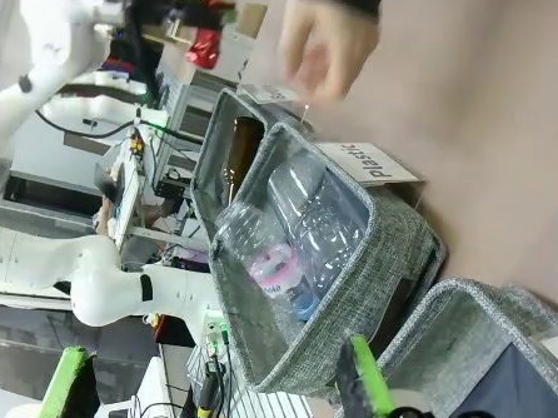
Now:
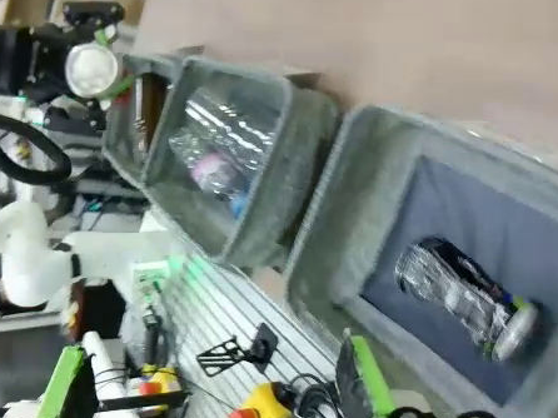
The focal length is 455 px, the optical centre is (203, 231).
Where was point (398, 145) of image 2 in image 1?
[487, 321]
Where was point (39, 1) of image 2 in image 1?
out of view
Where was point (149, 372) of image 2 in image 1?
[202, 417]
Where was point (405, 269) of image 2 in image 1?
out of view
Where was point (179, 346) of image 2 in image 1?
[235, 401]
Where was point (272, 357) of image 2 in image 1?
out of view
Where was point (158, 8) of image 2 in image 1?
[270, 40]
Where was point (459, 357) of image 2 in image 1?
out of view
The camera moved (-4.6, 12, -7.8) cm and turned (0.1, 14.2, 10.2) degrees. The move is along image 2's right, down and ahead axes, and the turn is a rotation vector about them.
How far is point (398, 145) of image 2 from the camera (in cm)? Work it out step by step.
In image 1: (487, 321)
Lens distortion: too large to triangulate
Estimated depth ≈ 41.4 cm
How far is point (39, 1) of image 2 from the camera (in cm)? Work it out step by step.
In image 1: out of view, so can't triangulate
Estimated depth ≈ 229.0 cm
